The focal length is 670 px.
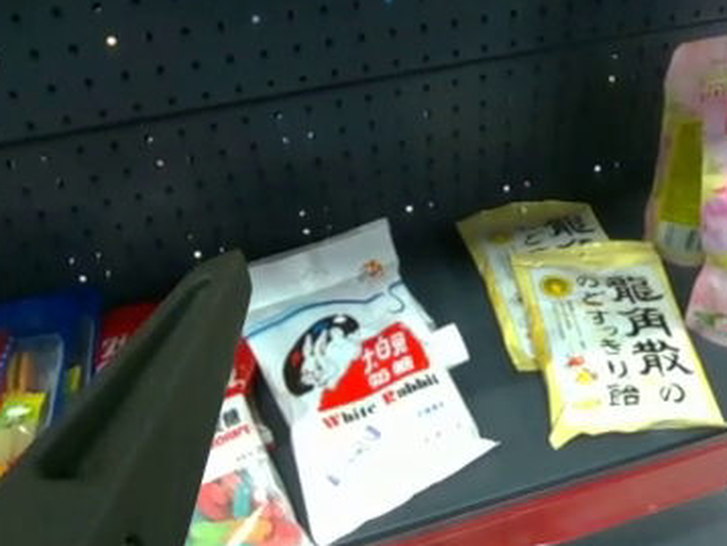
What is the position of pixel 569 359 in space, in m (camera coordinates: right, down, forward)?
(0.154, 0.065, 0.481)

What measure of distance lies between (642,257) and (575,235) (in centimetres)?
6.4

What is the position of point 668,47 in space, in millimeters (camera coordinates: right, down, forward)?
(272, -201, 571)

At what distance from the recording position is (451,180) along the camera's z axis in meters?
0.609

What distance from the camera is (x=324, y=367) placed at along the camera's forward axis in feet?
1.581

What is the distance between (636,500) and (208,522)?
0.295 metres

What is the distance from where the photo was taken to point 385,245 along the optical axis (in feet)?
1.812

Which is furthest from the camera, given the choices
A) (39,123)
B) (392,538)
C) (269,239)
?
(269,239)

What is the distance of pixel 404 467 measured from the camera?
0.447 m

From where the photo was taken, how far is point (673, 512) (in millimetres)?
797

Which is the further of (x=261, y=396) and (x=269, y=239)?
(x=269, y=239)

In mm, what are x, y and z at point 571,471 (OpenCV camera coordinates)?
(145, 139, 445)

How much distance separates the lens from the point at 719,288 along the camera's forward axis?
0.479 m

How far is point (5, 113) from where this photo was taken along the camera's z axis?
1.663 feet

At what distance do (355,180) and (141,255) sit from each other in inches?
7.50

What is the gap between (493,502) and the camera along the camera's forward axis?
1.440 ft

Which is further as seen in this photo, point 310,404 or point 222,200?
point 222,200

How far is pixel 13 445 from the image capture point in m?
0.484

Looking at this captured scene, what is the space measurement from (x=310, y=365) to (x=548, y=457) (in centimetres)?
18.1

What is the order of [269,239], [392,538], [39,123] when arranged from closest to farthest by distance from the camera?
[392,538]
[39,123]
[269,239]

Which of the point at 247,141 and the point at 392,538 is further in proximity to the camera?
the point at 247,141

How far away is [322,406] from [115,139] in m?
0.254

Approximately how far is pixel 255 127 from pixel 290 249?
0.120 metres
